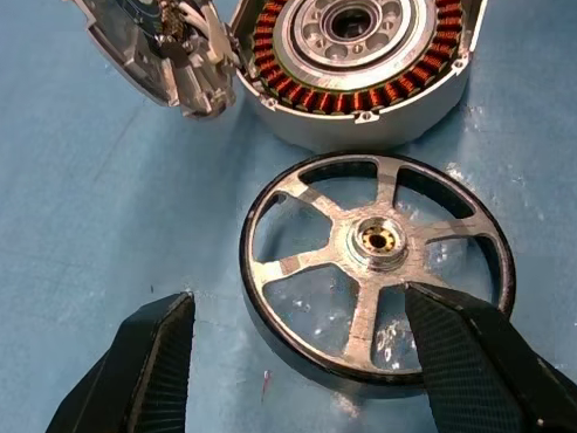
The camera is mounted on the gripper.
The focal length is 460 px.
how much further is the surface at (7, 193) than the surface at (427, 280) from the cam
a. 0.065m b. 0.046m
a
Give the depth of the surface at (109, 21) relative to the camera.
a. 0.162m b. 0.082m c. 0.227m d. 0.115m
d
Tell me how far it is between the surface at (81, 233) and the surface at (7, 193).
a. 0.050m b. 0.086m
a
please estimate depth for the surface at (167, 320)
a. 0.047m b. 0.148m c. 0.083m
c
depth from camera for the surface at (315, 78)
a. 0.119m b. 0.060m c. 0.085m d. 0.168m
d
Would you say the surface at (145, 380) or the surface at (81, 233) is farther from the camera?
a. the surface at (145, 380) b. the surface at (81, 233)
b
